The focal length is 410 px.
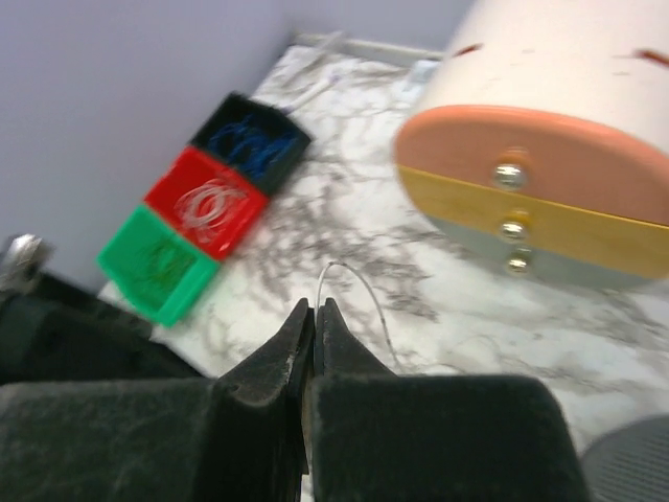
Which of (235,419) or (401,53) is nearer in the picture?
(235,419)

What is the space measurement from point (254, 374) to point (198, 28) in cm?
81.1

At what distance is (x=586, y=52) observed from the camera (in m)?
0.240

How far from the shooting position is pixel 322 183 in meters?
0.630

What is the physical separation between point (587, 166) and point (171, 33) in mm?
712

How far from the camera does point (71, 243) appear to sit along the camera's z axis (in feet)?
2.391

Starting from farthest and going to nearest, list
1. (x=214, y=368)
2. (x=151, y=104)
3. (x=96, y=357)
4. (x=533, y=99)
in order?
(x=151, y=104)
(x=214, y=368)
(x=533, y=99)
(x=96, y=357)

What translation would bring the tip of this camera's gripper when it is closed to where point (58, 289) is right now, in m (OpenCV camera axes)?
(-0.106, -0.005, 0.014)

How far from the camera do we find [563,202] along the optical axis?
283 mm

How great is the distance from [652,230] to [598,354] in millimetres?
177

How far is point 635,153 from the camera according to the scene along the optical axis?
0.723 ft

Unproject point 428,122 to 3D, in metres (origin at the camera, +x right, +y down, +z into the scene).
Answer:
(0.063, -0.092, 0.287)

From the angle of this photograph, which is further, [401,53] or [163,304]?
[401,53]

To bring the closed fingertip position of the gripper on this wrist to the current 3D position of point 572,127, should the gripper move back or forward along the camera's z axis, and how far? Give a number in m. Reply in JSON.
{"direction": "forward", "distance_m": 0.078}

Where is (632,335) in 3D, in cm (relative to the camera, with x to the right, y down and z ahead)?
(28.1, 7.7, 38.5)

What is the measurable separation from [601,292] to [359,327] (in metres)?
0.264

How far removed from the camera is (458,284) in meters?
0.476

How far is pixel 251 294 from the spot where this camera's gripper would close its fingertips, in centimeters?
46.6

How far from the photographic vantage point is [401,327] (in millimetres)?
483

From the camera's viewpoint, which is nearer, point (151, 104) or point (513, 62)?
point (513, 62)

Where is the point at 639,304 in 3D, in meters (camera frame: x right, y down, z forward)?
(0.292, 0.049, 0.392)

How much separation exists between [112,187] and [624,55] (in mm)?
765

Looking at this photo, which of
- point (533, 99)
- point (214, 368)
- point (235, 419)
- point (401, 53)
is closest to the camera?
point (235, 419)

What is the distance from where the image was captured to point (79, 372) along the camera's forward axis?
0.134 metres

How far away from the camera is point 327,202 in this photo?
0.610 m

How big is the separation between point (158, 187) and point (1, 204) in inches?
9.22

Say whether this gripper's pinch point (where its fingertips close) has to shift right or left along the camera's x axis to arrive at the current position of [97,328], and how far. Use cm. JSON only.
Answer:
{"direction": "left", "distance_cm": 7.6}
